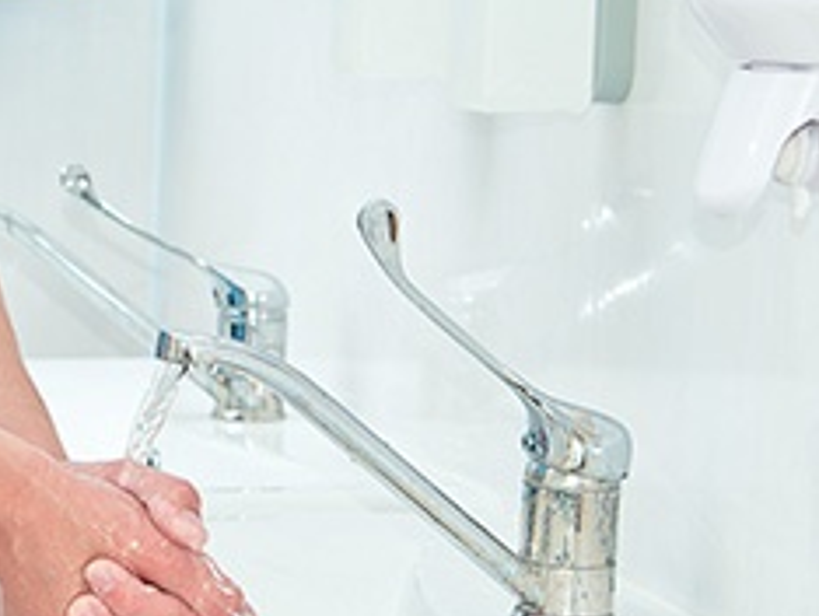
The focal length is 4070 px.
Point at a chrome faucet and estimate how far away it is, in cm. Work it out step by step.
Pixel: (547, 442)
Opposite edges: (162, 334), (610, 561)
Span in the image = √((610 - 162)² + (561 - 334)²) = 502 px
True span ≈ 24.0 cm
Distance from the camera = focal length · true span / span in the image = 4070 · 24.0 / 502 = 194.6 cm
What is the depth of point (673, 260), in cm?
201.0
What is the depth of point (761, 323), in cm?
192.9
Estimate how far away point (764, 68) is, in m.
1.76
